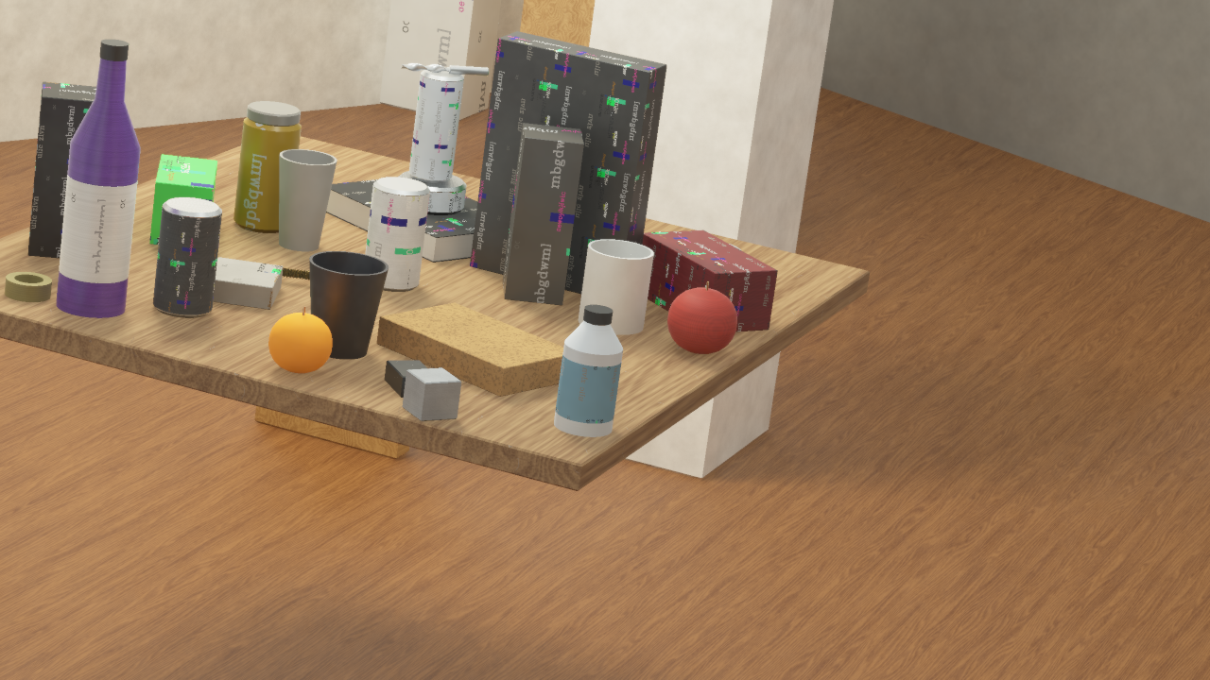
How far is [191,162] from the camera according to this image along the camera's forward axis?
4.319 m

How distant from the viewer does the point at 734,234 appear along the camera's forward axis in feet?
17.722

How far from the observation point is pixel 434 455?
17.934 feet

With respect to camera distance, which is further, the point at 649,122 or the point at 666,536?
the point at 666,536

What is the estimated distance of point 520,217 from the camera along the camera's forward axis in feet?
13.734

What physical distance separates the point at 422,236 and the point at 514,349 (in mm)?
307

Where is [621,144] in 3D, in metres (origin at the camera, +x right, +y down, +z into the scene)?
(0.019, -0.228, 4.212)

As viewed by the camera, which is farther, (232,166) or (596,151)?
(232,166)

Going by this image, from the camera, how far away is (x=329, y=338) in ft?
12.622

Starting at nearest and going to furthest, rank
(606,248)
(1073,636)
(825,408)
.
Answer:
(606,248), (1073,636), (825,408)

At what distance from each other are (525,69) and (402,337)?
43.7cm

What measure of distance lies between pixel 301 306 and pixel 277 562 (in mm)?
949

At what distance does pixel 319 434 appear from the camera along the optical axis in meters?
5.463

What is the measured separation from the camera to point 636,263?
4.121 m

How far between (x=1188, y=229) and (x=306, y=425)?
2.544m

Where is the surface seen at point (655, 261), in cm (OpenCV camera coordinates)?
(6.0, -9.3, 427.2)

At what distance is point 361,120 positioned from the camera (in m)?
7.341
